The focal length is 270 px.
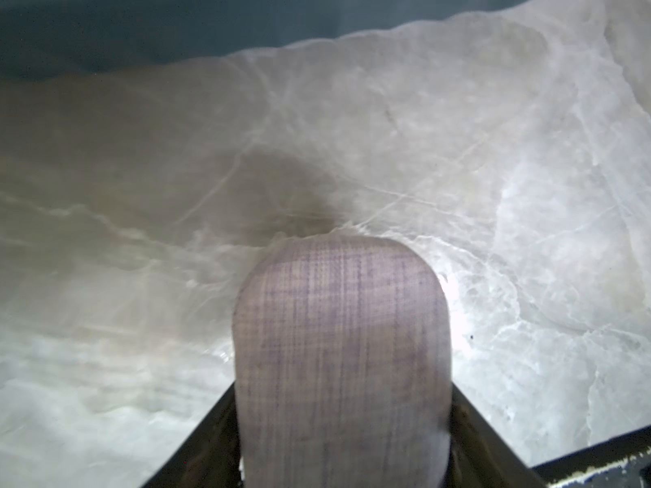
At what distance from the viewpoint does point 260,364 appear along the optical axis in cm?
6.5

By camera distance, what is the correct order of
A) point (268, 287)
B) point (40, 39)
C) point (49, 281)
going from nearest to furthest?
point (268, 287) < point (40, 39) < point (49, 281)

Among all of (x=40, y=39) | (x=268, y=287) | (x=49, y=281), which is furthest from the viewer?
(x=49, y=281)

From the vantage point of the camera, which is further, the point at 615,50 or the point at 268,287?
the point at 615,50

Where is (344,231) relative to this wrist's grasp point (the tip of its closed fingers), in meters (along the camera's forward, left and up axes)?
(0.039, -0.003, 0.055)

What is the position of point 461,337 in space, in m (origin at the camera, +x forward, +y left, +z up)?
(0.148, -0.076, -0.048)

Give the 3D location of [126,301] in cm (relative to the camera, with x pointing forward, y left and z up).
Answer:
(13.7, 9.4, -2.5)

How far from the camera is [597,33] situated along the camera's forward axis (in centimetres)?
12.3

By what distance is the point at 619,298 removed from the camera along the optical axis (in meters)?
0.148

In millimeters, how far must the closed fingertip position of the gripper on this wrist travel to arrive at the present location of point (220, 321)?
75

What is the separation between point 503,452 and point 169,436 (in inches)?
6.27

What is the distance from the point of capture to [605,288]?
14.7 cm

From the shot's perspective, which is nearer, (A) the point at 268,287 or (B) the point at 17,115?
(A) the point at 268,287

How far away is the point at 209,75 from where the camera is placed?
0.397 ft

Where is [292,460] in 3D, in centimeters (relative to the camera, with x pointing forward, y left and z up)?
(6.8, 0.8, -4.9)

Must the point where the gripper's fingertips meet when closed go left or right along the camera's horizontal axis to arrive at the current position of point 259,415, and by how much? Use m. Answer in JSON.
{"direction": "left", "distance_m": 0.022}

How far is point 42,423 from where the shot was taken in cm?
14.6

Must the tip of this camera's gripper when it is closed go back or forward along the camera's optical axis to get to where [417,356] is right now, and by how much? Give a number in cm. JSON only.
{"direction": "back", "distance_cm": 2.8}

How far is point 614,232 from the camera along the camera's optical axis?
141mm

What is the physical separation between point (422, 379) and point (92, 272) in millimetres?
149

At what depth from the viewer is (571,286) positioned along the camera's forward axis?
145 millimetres

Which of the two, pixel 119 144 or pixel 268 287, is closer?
pixel 268 287

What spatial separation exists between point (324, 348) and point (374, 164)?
0.091 meters

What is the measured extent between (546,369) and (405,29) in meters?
0.188

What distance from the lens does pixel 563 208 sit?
0.137m

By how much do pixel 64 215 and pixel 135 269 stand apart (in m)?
0.036
